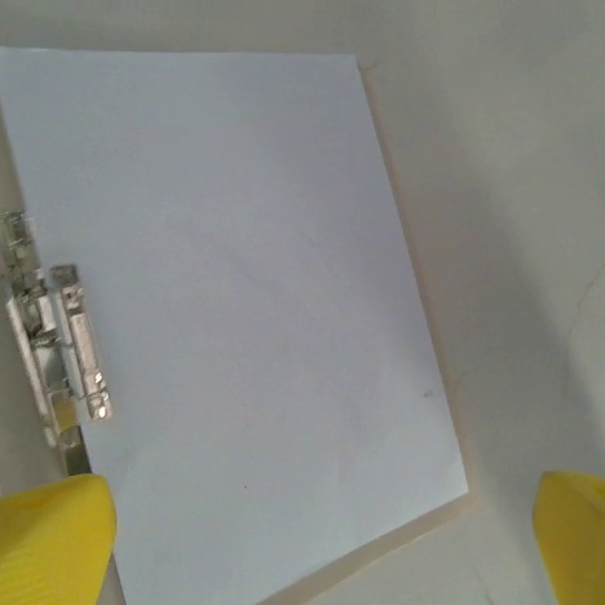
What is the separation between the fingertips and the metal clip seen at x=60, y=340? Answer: 17.9 cm.
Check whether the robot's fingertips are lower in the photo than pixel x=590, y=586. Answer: No.
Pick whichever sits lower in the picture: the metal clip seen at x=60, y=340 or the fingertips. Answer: The fingertips.
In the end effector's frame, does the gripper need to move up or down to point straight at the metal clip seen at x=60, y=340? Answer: Down.
